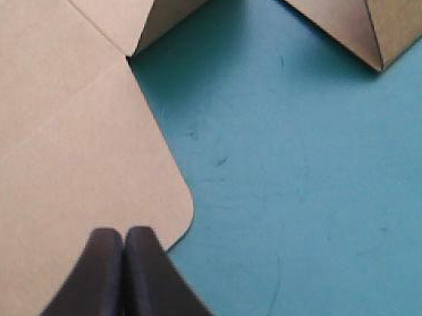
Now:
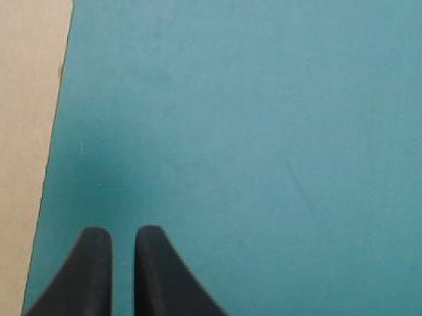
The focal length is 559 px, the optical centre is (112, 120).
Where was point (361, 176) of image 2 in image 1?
out of view
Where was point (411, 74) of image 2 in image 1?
out of view
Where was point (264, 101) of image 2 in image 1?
out of view
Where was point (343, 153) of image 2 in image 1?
out of view
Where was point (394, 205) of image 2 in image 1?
out of view
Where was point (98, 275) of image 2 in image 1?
on the gripper
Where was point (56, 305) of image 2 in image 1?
on the gripper
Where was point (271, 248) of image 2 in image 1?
out of view
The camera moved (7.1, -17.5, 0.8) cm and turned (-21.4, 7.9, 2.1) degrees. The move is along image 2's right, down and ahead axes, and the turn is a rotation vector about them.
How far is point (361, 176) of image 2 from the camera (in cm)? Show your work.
Match in image 1: out of view, so can't triangulate
Depth ≈ 30.3 cm
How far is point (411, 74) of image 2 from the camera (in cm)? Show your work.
Match in image 1: out of view, so can't triangulate
Depth ≈ 30.5 cm
